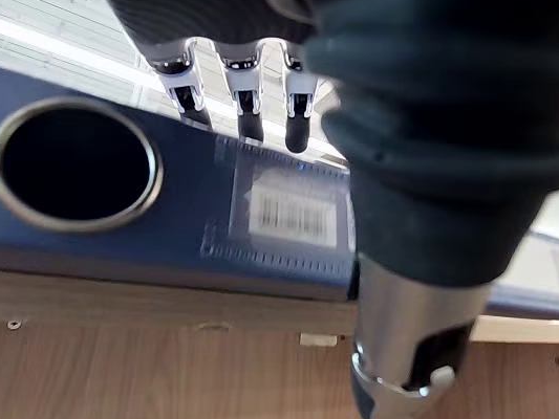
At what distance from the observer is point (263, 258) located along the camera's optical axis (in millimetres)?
99

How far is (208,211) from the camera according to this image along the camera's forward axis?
0.327 ft

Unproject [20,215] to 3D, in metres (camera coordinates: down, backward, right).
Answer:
(0.001, -0.082, -0.065)

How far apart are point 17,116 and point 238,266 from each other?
6.6cm

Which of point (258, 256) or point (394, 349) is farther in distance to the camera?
point (258, 256)

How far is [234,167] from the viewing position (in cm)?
10.4

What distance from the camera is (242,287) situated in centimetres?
10.4

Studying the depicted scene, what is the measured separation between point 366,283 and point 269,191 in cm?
4.5

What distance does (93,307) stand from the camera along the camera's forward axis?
110 millimetres

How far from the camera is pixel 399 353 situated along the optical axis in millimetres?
73

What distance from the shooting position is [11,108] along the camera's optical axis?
7.5 centimetres

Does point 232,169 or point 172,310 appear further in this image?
point 172,310

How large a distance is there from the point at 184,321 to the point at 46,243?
0.070 meters

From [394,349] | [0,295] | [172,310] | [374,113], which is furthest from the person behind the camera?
[172,310]

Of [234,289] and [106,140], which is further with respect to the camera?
[234,289]

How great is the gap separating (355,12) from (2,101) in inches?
3.24

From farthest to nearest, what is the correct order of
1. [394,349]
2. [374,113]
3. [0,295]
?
1. [0,295]
2. [394,349]
3. [374,113]

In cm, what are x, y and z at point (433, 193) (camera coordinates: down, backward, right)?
(-0.3, -4.9, 2.4)

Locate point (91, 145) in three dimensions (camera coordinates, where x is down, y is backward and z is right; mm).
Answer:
(-17, -84, -49)

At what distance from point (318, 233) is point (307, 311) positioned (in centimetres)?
4.1

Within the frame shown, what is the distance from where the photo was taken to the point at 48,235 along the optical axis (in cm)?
8.4

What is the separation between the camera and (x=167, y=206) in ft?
0.317
